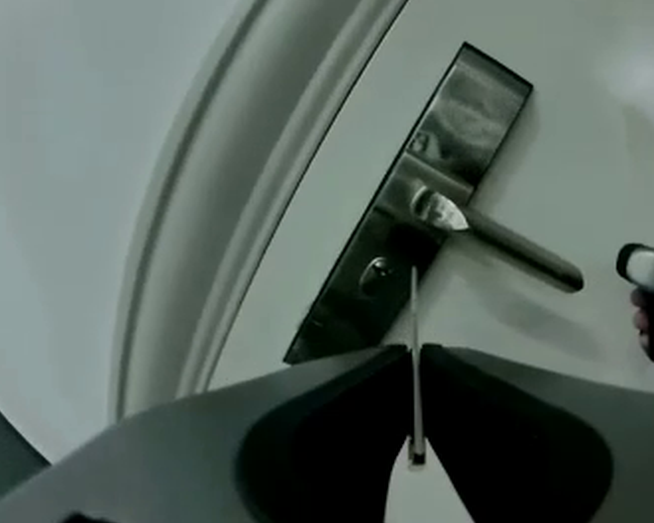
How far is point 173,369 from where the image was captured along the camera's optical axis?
0.334m

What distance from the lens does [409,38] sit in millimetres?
194

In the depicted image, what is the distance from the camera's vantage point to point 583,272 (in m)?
0.222

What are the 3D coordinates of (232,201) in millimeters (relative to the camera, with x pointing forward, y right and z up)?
(258, -82, 50)

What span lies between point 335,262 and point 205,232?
11.9 centimetres

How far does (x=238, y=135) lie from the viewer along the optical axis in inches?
9.14

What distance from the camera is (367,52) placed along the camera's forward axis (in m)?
0.206

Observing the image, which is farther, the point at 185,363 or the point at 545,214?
the point at 185,363

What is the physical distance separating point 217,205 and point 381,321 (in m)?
0.172

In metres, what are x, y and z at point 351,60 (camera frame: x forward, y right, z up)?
(0.210, 0.013, 0.163)

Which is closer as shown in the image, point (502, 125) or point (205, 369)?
point (502, 125)

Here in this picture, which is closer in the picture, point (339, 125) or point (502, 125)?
point (502, 125)

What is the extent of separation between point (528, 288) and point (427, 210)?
131mm

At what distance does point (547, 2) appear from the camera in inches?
5.93

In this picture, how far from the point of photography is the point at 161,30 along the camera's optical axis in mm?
228

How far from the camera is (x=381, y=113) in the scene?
0.712 ft

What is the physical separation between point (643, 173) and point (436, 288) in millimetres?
240

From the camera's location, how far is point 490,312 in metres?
0.254

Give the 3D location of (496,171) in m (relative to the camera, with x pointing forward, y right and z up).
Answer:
(0.214, 0.140, 0.073)

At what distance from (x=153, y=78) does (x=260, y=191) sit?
0.153 m

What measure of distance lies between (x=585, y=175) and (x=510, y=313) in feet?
0.496
